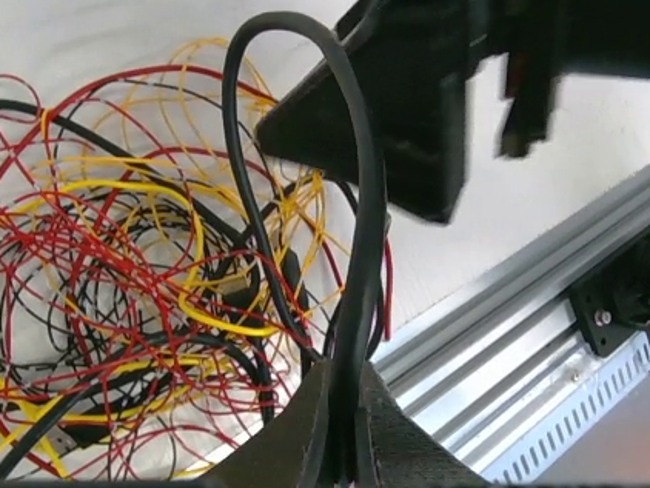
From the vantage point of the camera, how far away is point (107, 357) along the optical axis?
322 mm

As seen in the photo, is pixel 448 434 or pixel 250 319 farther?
pixel 448 434

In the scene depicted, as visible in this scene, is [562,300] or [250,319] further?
[562,300]

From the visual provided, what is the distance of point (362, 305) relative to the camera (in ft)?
0.388

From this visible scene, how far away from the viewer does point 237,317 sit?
0.351 metres

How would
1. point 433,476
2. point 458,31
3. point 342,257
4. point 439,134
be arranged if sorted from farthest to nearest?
point 342,257 → point 439,134 → point 458,31 → point 433,476

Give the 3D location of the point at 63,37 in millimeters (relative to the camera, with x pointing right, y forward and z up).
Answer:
(-139, 333, 108)

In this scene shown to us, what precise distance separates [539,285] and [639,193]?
0.154 metres

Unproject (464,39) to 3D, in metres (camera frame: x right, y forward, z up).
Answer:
(0.034, 0.154, 0.050)

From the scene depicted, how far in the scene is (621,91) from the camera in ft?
1.776

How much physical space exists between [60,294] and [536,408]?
0.354 meters

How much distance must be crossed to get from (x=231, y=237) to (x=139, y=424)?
11.7cm

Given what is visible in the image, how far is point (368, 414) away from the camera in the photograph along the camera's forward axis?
10.1 cm

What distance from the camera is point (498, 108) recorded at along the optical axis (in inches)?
18.57

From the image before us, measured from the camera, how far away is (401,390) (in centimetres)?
40.9

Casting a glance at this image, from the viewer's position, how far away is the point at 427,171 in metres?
0.186

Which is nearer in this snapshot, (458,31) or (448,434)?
(458,31)

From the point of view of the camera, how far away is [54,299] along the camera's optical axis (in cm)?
31.7

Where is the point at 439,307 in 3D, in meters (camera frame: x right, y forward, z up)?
(0.079, 0.428, -0.046)

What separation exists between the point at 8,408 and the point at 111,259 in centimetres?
9.0

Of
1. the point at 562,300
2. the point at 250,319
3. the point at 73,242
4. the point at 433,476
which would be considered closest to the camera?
the point at 433,476

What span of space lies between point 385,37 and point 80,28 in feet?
0.781
